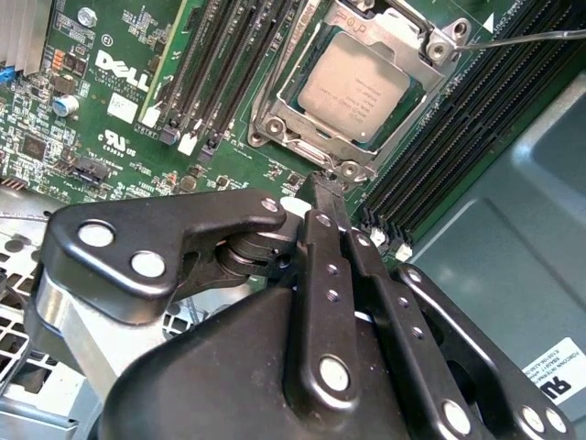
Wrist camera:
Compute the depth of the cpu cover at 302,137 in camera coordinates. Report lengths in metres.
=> 0.187m
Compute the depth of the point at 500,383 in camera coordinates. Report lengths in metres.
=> 0.088m
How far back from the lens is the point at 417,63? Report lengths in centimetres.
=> 15.7cm
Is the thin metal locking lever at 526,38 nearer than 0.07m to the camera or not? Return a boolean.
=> False
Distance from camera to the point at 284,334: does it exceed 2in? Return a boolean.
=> True
